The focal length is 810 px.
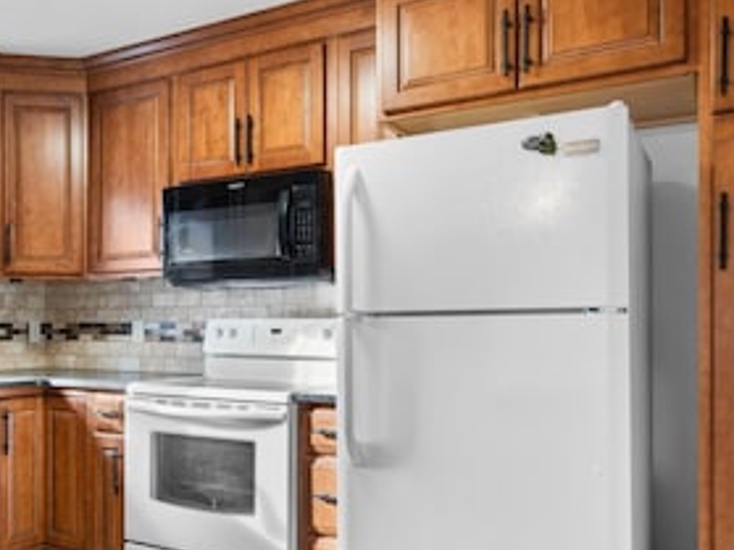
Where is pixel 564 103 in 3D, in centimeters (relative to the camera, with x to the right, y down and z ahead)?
(59, -52, 280)

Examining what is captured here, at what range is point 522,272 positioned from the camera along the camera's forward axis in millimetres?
2185

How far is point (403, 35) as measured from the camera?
281 cm

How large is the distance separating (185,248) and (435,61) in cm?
126

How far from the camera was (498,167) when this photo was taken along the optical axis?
2.23m

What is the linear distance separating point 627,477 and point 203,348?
81.8 inches

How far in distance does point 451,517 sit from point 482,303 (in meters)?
0.57

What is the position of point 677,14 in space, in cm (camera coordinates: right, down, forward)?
(80, -68, 249)

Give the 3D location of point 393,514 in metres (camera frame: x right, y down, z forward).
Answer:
(0.07, 0.67, 2.26)

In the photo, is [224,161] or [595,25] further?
[224,161]

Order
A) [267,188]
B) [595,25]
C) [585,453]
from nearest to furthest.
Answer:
1. [585,453]
2. [595,25]
3. [267,188]

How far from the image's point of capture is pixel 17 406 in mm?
3276

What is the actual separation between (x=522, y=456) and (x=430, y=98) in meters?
1.20

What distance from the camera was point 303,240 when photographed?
317 centimetres

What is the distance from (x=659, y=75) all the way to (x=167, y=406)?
75.1 inches

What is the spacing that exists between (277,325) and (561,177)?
153cm

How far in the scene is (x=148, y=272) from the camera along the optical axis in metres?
3.60

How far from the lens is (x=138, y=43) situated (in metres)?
3.62

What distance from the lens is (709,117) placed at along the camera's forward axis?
8.01 feet

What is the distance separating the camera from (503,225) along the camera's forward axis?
7.25ft

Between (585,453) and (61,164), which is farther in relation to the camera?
(61,164)

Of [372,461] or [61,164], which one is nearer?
[372,461]

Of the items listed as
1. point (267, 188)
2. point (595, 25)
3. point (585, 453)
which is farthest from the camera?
point (267, 188)
